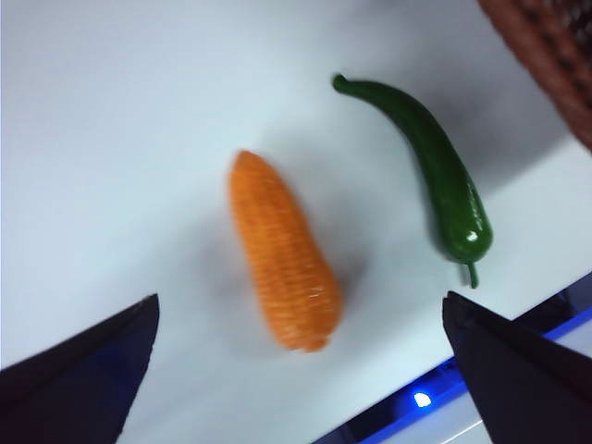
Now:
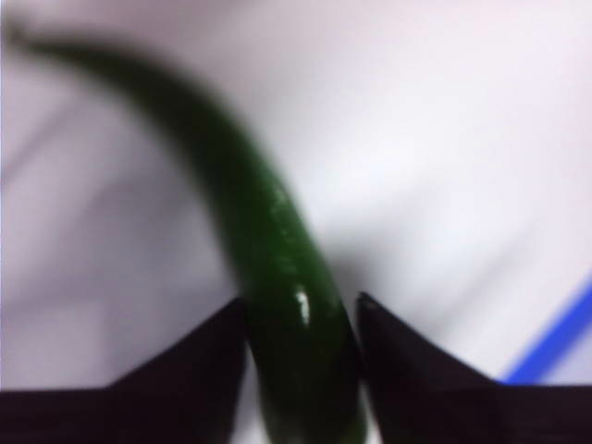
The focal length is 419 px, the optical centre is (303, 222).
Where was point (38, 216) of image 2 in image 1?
[358, 143]
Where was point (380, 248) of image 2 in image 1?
[519, 199]
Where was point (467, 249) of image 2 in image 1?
[568, 213]
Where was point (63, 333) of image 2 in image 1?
[352, 196]
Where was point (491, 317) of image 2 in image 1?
[575, 254]
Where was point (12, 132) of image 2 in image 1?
[358, 106]
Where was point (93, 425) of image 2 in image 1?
on the gripper
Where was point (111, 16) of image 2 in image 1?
[415, 68]
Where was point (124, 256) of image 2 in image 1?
[390, 169]
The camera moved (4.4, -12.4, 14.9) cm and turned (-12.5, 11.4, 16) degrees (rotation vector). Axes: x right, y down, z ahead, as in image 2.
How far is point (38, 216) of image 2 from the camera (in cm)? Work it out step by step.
Match in image 1: (358, 143)
Lens distortion: small
Corrected for the turn = (358, 143) rotated by (12.5, -11.4, -16) degrees = (237, 42)
Shift in x = 237 - 38 = 199 px
Pixels from centre = 237 - 303 = -66 px
Depth = (focal length · move right - pixels from centre · move ahead) / shift = (419 · 4.4 - (-66) · 14.9) / 199 = (1843.6 - (-983.4)) / 199 = 2827 / 199 = 14.2 cm
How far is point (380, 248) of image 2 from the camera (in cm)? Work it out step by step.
Match in image 1: (519, 199)
Lens distortion: small
Corrected for the turn = (519, 199) rotated by (12.5, -11.4, -16) degrees = (404, 64)
Shift in y = 64 - 248 = -184 px
Pixels from centre = 64 - 222 = -158 px
Depth = (focal length · move down - pixels from centre · move ahead) / shift = (419 · (-12.4) - (-158) · 14.9) / (-184) = (-5195.6 - (-2354.2)) / (-184) = -2841.4 / (-184) = 15.4 cm
